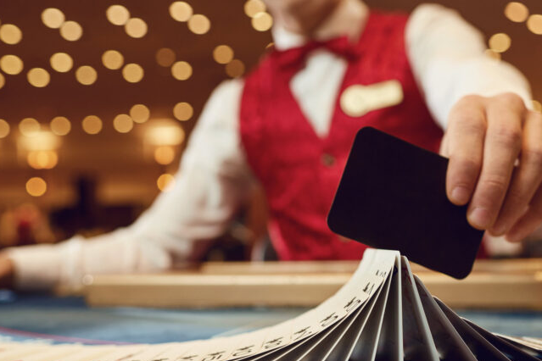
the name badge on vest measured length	3 inches.
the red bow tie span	4 inches.
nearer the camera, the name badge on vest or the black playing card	The black playing card.
